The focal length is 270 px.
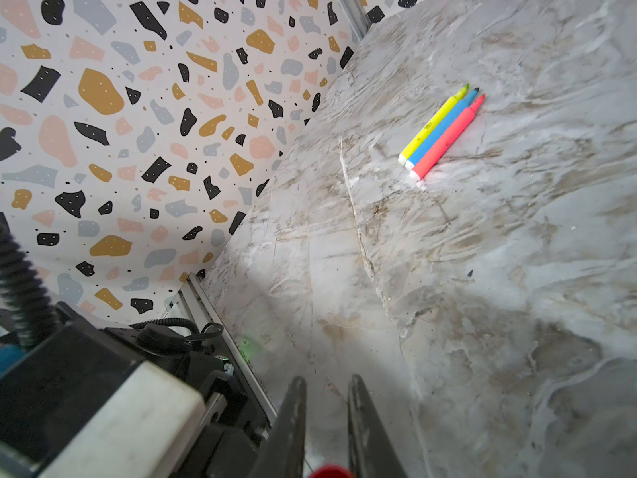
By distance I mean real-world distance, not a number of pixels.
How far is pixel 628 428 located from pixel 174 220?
649 mm

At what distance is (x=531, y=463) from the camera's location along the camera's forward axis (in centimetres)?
15.5

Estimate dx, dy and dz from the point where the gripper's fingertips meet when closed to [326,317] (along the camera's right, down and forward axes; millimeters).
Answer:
(8, 34, 212)

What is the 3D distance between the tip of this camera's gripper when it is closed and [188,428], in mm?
42

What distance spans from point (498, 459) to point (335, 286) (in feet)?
0.641

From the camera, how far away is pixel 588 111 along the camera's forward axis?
0.754ft

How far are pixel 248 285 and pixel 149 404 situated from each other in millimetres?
373

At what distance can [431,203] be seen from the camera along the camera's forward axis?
289 millimetres

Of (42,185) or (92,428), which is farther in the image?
(42,185)

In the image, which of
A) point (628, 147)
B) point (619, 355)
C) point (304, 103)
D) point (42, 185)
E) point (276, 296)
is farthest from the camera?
point (304, 103)

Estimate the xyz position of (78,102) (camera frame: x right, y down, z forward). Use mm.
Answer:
(-398, -213, 457)

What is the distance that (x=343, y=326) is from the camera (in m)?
0.285

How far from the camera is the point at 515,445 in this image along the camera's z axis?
0.534 ft

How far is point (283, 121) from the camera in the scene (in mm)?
655

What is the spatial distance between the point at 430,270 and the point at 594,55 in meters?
0.253

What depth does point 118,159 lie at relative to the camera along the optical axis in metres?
0.501

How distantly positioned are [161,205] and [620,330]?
2.125 feet

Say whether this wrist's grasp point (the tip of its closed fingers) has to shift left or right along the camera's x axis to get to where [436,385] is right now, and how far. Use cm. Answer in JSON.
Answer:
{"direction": "right", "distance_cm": 8.9}

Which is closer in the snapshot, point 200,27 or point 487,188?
point 487,188

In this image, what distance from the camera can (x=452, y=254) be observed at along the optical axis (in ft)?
0.809

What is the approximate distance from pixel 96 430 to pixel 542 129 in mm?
354

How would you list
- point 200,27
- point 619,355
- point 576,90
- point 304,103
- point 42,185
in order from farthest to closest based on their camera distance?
point 304,103 → point 200,27 → point 42,185 → point 576,90 → point 619,355

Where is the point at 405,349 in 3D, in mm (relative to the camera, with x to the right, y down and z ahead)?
(76, 91, 233)

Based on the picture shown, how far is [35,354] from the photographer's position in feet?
0.242

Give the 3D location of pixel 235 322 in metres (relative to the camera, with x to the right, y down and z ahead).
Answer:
(-0.127, 0.119, 0.416)

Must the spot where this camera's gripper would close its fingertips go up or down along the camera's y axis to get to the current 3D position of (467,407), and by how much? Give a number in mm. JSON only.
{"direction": "down", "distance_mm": 62}
